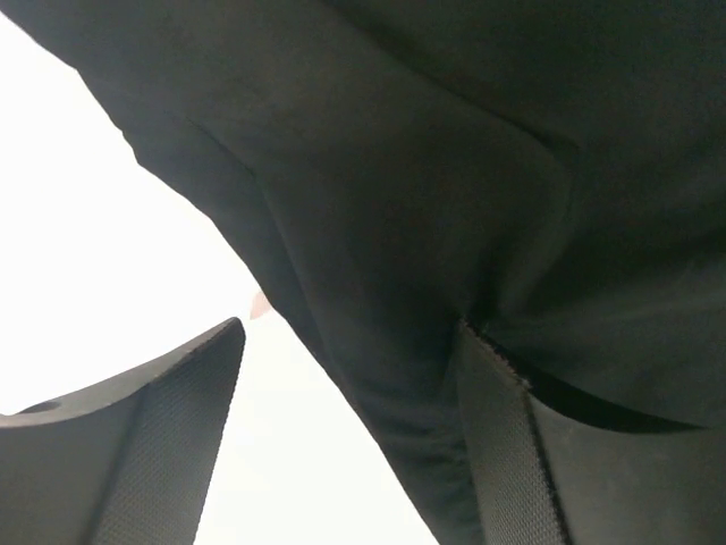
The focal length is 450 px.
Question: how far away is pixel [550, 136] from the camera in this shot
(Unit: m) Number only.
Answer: 0.124

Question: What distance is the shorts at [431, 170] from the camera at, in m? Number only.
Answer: 0.130

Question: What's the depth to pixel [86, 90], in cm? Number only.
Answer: 12.9

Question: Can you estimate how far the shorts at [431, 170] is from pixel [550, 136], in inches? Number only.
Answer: 1.3

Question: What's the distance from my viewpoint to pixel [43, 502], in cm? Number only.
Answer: 6.1

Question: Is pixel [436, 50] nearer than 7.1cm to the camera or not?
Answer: no

